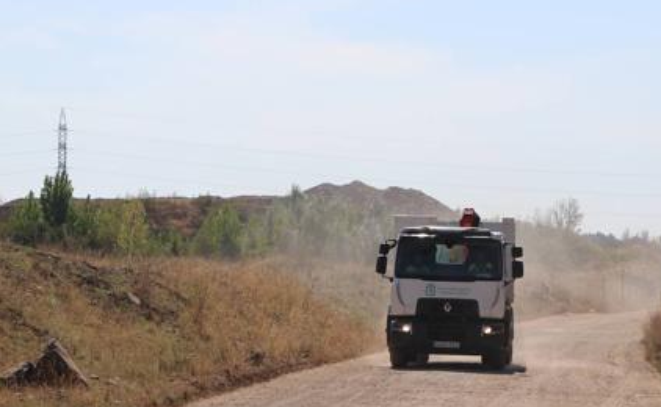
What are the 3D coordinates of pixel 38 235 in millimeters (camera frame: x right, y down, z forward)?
(-13791, 1516, 63713)

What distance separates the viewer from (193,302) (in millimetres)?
32735

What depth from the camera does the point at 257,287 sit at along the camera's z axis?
3710 centimetres

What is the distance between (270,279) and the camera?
130 ft

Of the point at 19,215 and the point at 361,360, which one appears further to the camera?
the point at 19,215

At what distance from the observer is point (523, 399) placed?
20.4 metres

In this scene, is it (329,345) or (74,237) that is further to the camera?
(74,237)

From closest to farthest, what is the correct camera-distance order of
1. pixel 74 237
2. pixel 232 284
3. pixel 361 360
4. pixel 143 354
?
pixel 143 354 → pixel 361 360 → pixel 232 284 → pixel 74 237

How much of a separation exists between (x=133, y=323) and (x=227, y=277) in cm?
848

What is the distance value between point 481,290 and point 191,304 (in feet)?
28.3

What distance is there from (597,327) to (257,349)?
28134mm

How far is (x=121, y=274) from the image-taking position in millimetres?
32704

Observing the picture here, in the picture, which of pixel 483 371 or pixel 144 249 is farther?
pixel 144 249

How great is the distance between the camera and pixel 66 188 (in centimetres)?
7050

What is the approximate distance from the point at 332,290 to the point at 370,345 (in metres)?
21.9

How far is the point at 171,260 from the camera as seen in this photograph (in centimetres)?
3926

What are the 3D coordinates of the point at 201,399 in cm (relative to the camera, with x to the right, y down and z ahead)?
(-196, 297, 2044)

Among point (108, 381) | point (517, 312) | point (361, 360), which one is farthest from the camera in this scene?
point (517, 312)

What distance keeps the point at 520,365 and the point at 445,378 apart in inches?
206

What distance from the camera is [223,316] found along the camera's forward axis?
3274cm

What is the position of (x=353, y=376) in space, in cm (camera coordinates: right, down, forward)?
(41, 313, 2444)

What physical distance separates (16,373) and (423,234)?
10351 millimetres

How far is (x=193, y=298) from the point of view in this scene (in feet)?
109
